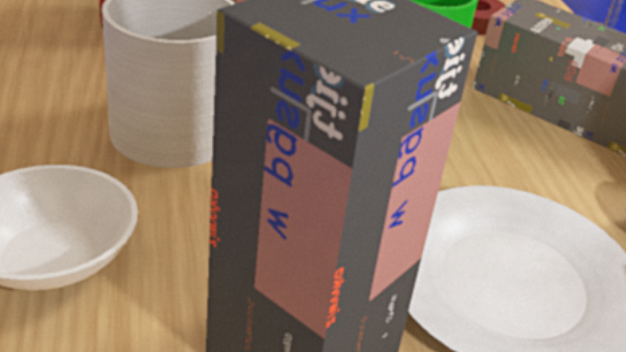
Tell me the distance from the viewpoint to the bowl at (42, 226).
47 cm, roughly.
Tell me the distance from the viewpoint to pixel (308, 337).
34 cm, roughly.
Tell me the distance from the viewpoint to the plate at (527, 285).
46 cm, roughly.
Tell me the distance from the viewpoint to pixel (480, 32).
75 cm, roughly.
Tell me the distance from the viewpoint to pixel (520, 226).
51 cm, roughly.
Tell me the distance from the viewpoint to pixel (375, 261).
33 cm, roughly.
